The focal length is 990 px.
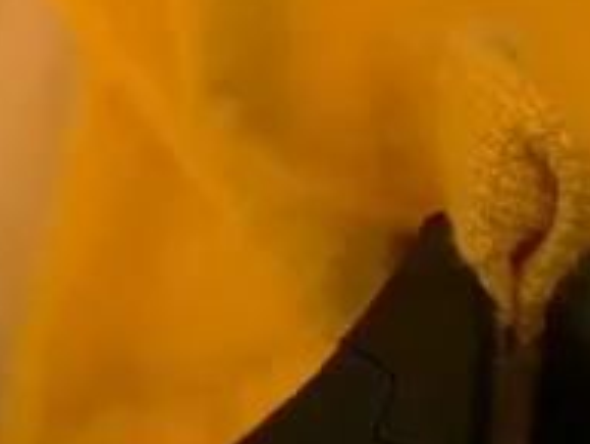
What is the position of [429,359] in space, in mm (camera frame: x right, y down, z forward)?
(10, 10, 74)

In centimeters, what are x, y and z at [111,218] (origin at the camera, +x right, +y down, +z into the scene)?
(-5.8, -0.2, 32.4)

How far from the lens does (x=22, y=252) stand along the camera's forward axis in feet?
1.12

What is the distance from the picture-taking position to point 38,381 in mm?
326

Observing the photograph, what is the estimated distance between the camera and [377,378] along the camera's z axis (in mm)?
72

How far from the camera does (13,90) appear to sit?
1.154 feet

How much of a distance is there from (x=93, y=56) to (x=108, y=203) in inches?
2.02

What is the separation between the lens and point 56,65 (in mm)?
345

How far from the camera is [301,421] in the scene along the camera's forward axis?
6.7cm

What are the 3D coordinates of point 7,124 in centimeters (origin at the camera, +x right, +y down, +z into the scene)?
(-9.9, -3.5, 35.1)

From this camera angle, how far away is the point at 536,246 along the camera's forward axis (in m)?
0.10

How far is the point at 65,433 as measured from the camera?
0.32 metres

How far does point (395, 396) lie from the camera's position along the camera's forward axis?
0.07 metres
